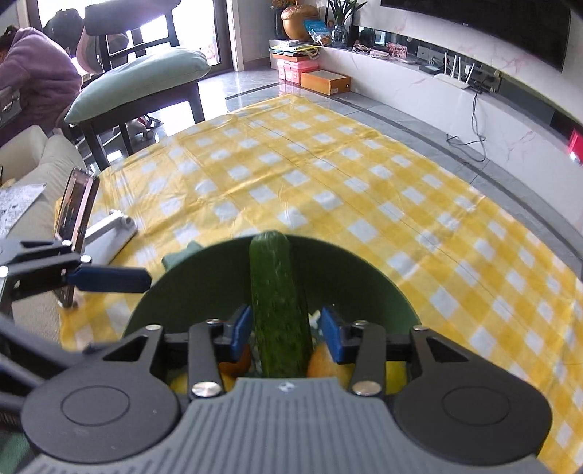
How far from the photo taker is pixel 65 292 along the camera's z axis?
0.23 meters

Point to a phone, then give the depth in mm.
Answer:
(76, 218), 231 mm

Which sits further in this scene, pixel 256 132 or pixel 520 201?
pixel 520 201

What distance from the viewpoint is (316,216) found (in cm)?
32.6

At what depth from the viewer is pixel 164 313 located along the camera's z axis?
0.19 metres

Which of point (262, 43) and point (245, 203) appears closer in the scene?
point (245, 203)

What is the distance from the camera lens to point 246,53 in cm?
210.9

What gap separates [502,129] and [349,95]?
1.04 meters

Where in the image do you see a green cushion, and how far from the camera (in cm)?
(142, 80), 58.9 cm

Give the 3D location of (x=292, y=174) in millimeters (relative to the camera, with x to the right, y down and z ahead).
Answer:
(6, -101, 382)

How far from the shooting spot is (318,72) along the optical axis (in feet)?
5.59

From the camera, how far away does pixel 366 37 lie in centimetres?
157.2

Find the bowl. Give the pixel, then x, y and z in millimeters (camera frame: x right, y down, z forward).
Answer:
[182, 287], at (-80, 32, 194)

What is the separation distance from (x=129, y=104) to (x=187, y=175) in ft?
1.64

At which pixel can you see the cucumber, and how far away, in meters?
(278, 302), 0.171 meters

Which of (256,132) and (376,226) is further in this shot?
(256,132)

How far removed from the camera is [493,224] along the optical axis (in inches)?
12.27

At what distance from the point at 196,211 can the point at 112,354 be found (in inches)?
11.48

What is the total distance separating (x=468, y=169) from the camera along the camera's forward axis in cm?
110.8

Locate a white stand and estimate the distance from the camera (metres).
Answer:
(109,229), 0.298 metres

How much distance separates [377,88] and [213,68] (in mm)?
1607

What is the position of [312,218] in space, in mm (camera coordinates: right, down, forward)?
(29, -32, 324)
